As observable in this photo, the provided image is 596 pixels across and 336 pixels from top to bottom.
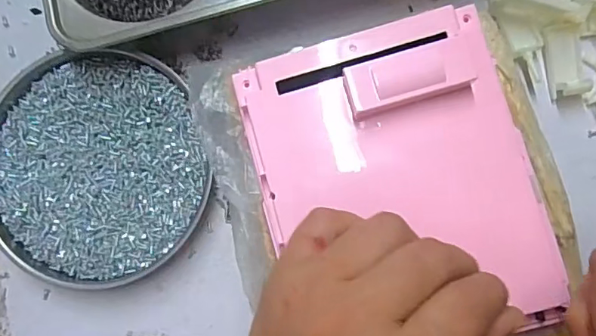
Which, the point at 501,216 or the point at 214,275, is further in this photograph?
the point at 214,275

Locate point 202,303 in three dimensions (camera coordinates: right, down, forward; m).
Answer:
(-0.057, 0.080, 0.296)

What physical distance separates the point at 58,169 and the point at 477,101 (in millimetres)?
236

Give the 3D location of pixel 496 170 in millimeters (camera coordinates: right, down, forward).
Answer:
(94, 1, 238)

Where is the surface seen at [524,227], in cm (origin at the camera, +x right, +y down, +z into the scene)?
(10.5, 2.7, 23.2)

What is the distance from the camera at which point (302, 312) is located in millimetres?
176

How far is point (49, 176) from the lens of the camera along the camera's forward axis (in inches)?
11.58

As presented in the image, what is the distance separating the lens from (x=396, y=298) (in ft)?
0.56

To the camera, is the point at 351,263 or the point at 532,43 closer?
the point at 351,263

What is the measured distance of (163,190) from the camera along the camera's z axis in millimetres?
298

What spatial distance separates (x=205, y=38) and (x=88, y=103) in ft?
0.27

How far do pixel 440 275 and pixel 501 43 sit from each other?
14.2cm

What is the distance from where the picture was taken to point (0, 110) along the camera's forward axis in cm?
29.6

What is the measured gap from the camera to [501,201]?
9.27 inches

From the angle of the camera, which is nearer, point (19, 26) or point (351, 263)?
point (351, 263)

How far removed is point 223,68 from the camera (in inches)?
10.78

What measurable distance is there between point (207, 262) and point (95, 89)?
12.3 cm

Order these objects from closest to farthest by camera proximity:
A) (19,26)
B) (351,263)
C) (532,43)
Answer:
1. (351,263)
2. (532,43)
3. (19,26)

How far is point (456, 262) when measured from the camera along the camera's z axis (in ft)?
0.61

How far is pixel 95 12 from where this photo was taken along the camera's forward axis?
28.1 centimetres

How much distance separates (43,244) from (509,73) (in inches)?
10.80

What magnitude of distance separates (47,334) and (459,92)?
0.895 ft

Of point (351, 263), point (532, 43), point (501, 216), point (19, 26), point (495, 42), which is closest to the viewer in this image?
point (351, 263)
